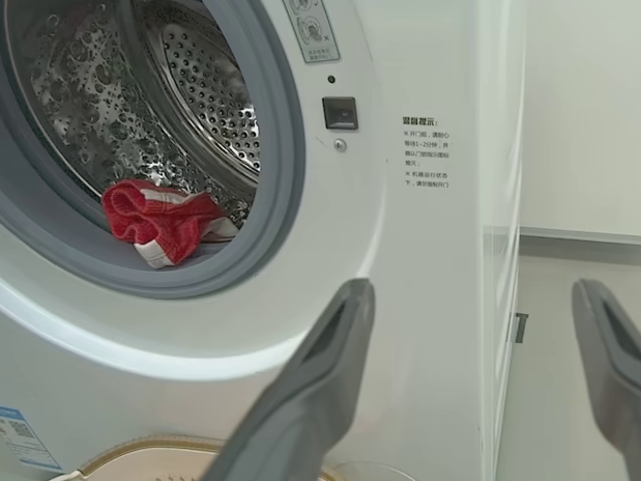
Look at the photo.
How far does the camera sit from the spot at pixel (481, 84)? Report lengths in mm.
267 mm
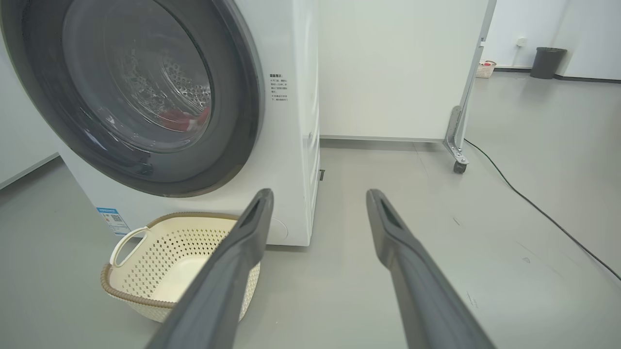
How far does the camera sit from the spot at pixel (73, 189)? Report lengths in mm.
891 mm
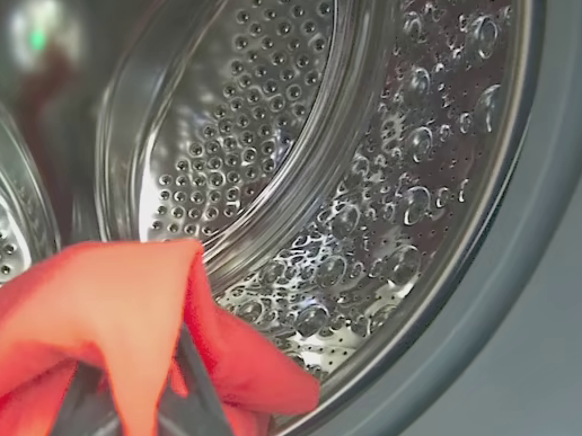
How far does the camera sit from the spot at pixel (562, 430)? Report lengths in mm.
143 mm
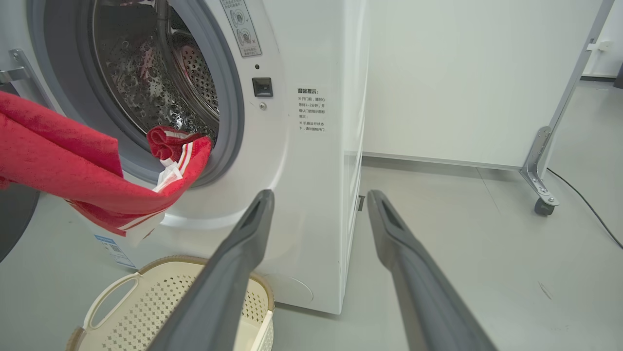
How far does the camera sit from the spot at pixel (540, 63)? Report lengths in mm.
610 mm
